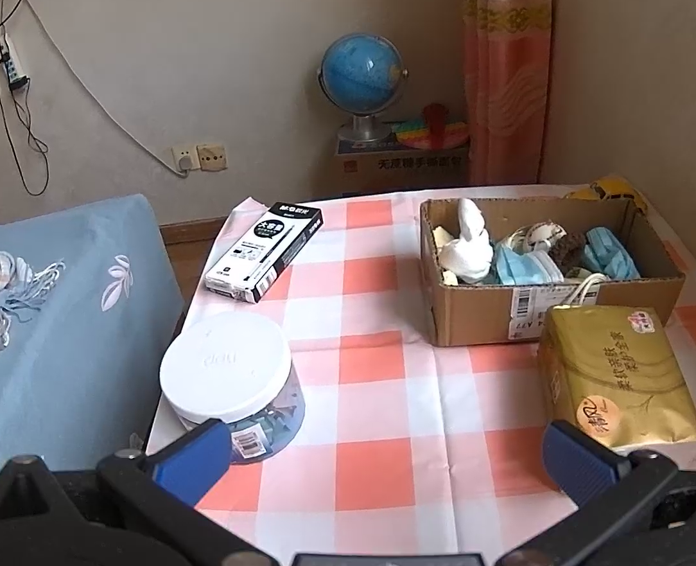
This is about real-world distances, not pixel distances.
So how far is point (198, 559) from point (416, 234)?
504 millimetres
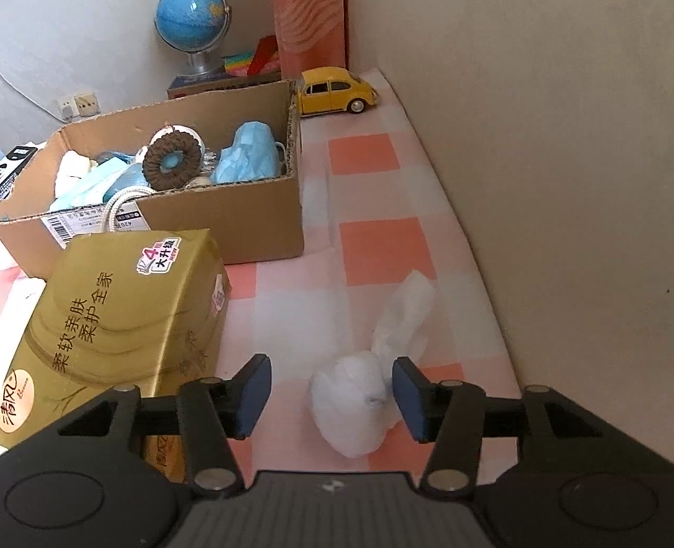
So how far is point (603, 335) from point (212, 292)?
185 millimetres
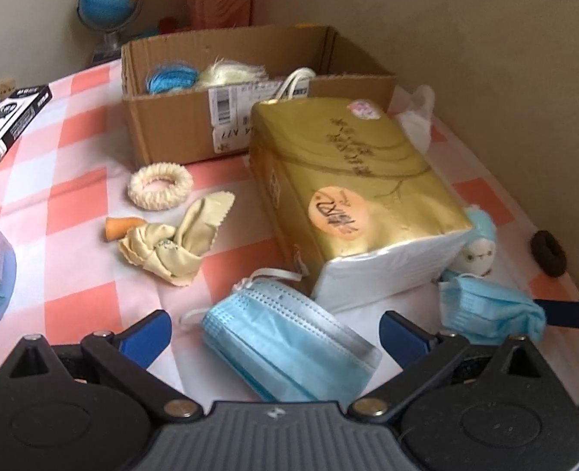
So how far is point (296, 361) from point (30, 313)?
174 millimetres
